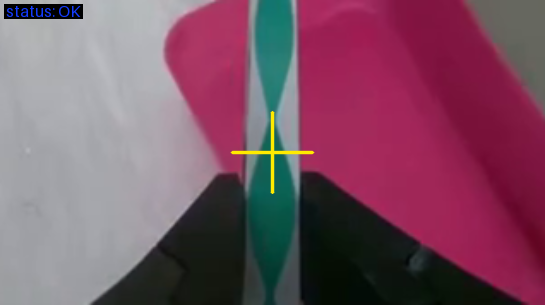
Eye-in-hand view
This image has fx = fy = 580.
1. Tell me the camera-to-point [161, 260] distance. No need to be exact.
0.07 m
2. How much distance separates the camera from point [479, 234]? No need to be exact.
0.30 m
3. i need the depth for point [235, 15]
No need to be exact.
0.26 m
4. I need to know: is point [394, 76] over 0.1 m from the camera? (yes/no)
yes
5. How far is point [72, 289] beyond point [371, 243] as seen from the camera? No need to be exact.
0.21 m
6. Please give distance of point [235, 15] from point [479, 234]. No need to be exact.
0.16 m
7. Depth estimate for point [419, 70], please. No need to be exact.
0.31 m
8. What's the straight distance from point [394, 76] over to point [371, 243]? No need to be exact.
0.25 m
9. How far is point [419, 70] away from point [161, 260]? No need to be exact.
0.26 m
